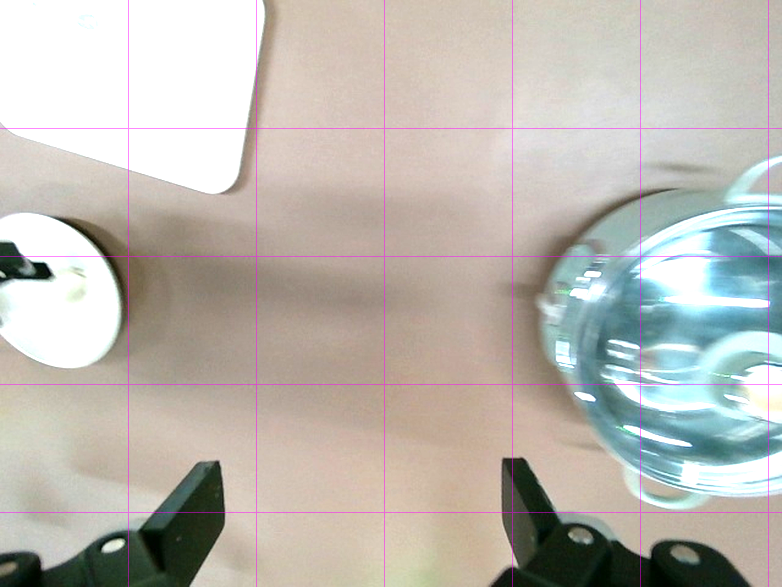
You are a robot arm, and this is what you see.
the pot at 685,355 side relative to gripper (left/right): Right
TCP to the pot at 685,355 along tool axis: 11 inches
